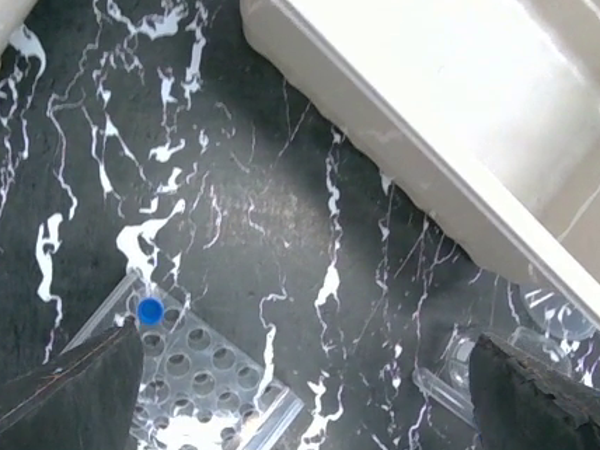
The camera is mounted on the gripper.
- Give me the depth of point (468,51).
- It's about 43.1 cm away.
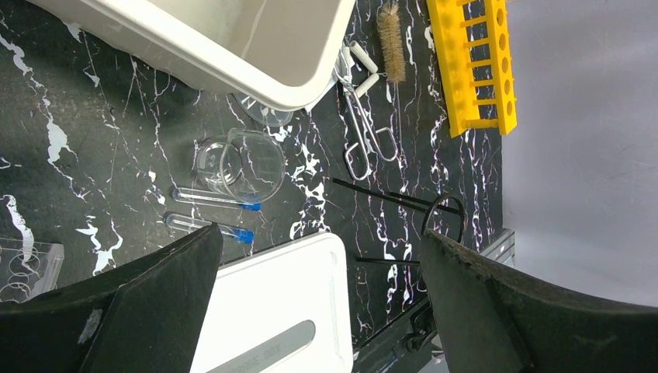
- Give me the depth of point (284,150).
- It's about 36.3 cm away.
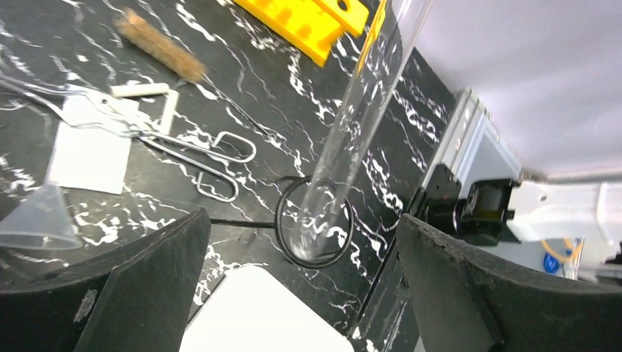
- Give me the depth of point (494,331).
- It's about 7.2 cm away.
